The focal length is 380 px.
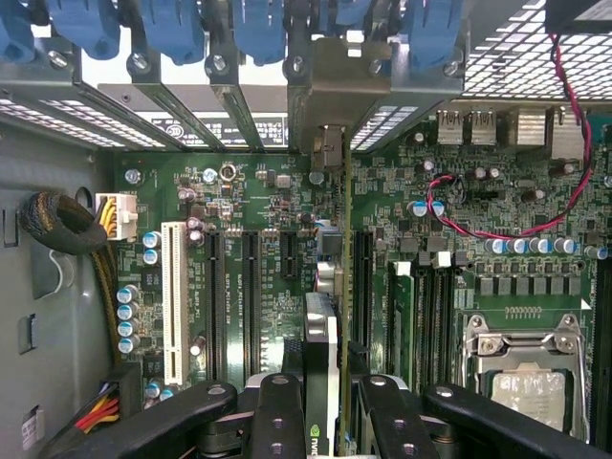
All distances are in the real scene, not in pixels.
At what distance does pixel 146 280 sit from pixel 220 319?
0.149 feet

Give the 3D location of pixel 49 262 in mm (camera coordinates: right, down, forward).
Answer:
(-110, 12, 160)

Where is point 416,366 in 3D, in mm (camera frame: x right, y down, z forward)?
(64, 76, 216)

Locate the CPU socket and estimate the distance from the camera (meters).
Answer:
[526, 374], 0.214 meters

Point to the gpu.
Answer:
[330,288]

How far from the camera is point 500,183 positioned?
0.695 feet

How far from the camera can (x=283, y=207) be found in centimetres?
20.9

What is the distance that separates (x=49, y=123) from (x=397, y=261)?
0.174 m

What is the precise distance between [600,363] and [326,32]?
245 mm

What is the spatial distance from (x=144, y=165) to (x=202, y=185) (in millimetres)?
33

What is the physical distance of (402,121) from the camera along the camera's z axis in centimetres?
13.4

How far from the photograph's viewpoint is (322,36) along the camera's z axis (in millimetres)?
96

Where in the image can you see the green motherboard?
(278, 201)

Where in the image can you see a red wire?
[539, 229]

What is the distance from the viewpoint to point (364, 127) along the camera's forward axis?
0.142 m

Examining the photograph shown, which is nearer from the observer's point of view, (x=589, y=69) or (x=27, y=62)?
(x=27, y=62)

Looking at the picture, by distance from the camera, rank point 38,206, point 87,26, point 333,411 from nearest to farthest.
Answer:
point 87,26 → point 333,411 → point 38,206

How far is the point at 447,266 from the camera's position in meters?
0.197

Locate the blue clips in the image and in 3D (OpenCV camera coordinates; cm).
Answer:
[259, 23], at (-1.0, -4.8, 8.4)

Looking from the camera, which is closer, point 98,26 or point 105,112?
point 98,26

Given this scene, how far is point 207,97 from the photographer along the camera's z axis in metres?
0.113

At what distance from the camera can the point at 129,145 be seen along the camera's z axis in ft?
0.610
